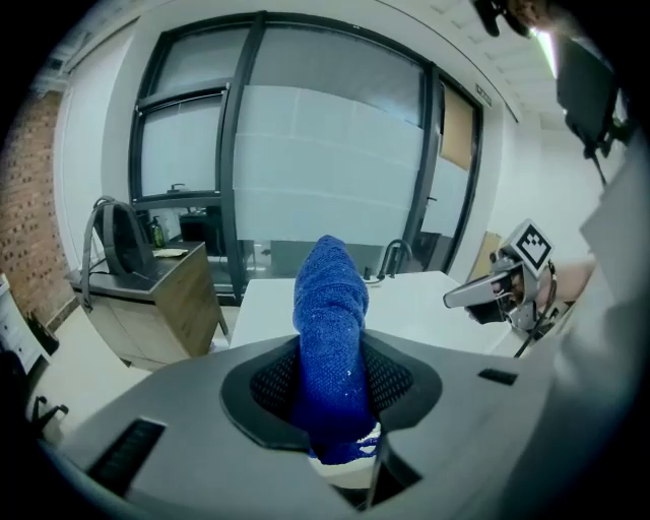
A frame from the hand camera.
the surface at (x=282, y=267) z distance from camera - 136.2 cm
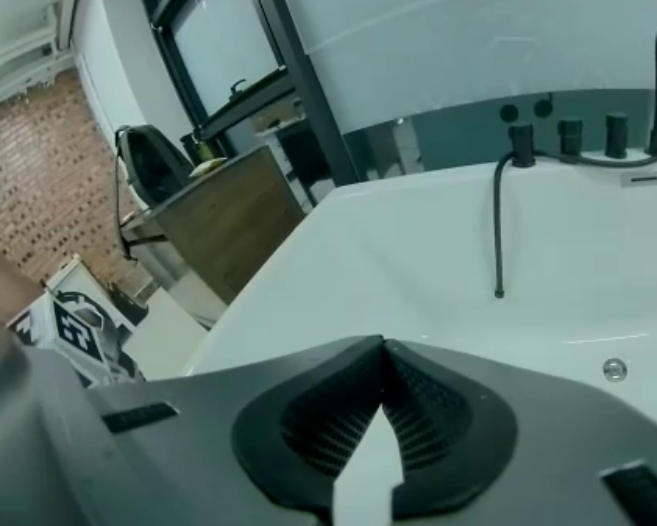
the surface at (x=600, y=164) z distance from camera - 20.6 cm
